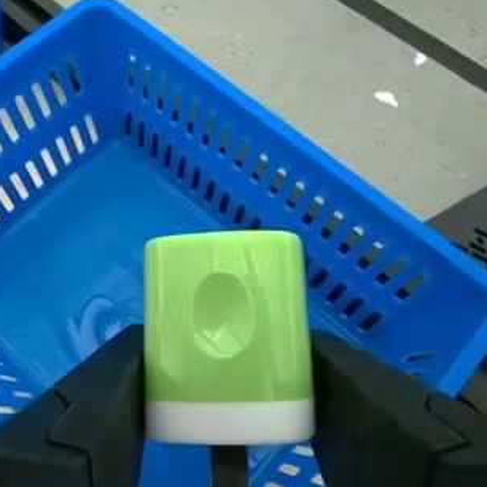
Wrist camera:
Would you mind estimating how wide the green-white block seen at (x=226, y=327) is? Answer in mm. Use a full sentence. A grasp on the green-white block seen at (x=226, y=327) requires a jaw opening of about 26 mm.
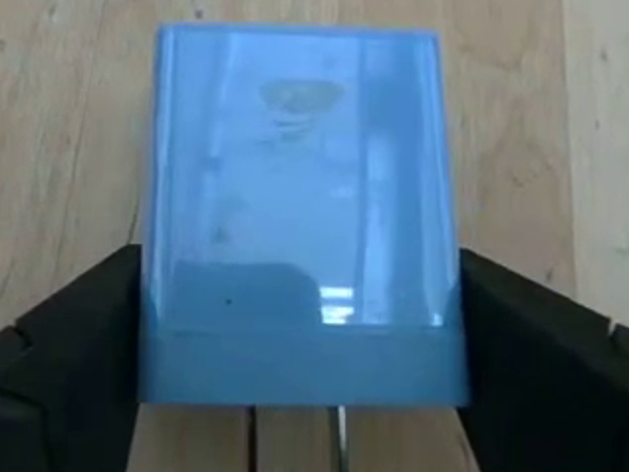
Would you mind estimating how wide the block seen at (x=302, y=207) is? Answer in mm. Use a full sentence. A grasp on the block seen at (x=302, y=207) requires a jaw opening of about 42 mm.
